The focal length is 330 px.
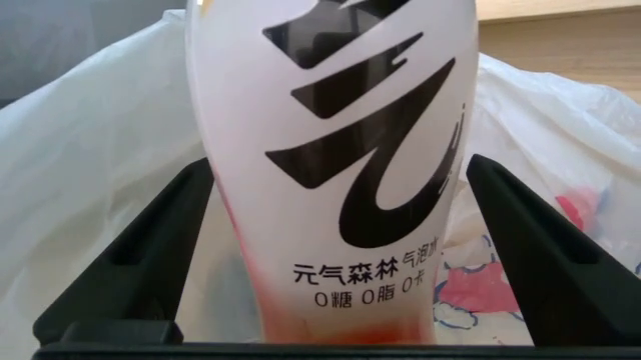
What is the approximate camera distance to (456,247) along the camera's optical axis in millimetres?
220

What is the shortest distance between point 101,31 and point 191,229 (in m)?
0.323

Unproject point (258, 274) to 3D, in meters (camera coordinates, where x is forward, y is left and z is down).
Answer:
(0.080, 0.014, 0.023)

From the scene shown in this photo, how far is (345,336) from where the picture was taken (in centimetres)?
8.1

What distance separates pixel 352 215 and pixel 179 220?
54 millimetres

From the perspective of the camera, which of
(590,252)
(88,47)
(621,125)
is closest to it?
(590,252)

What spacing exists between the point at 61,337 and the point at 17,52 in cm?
39.7

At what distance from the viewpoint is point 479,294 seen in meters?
0.199

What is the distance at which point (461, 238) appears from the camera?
22.3 cm

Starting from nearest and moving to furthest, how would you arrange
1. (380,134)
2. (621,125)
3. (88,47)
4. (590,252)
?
1. (380,134)
2. (590,252)
3. (621,125)
4. (88,47)

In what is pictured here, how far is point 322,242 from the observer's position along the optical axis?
66 mm

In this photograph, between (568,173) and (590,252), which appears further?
(568,173)

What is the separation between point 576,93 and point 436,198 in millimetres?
175

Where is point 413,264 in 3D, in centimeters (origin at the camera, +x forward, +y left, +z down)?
(7.5, -2.1, 1.9)

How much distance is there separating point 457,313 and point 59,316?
18.8 centimetres

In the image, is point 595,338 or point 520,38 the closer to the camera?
point 595,338

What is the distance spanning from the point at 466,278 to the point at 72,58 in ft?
1.320

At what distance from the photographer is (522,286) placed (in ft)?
0.296

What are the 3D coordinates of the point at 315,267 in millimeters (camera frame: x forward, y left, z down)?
(70, 1, 18)

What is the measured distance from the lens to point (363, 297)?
7.4 cm

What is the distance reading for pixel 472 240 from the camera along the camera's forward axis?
221 mm

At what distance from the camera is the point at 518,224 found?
0.300 ft

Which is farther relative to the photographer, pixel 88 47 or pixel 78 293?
pixel 88 47
